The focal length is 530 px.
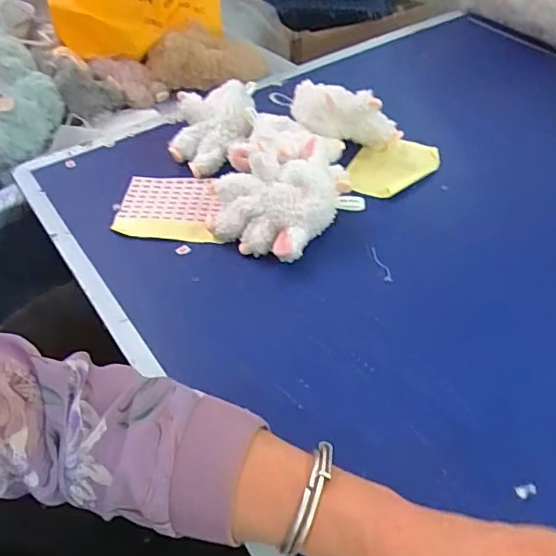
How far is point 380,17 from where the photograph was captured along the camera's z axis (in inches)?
54.80

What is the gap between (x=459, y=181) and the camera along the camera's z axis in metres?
0.623

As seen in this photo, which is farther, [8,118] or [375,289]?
[8,118]

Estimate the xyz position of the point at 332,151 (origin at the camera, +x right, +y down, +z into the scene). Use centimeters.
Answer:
(6.2, -14.3, 60.1)

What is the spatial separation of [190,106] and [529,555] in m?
0.545

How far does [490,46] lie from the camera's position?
0.817 metres

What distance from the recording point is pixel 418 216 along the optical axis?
567mm

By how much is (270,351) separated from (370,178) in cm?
25.1

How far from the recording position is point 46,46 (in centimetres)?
72.0

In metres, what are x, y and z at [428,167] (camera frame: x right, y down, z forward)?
(0.172, -0.127, 0.611)

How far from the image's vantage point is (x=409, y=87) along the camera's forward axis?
0.825 meters

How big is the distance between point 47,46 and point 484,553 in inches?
30.09

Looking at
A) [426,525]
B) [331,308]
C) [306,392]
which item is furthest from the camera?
[331,308]

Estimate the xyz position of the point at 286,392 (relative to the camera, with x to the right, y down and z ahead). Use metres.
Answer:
(0.007, 0.091, 0.420)

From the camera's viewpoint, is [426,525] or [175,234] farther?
[175,234]

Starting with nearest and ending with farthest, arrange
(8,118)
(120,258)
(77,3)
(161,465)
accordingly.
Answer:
(161,465)
(120,258)
(8,118)
(77,3)

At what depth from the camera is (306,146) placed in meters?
0.547

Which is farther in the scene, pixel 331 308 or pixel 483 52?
pixel 483 52

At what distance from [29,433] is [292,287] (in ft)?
0.819

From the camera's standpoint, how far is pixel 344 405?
0.411m

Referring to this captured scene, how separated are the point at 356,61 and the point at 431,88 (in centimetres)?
12.8

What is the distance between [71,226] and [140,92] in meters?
0.263

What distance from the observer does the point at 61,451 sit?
0.326m
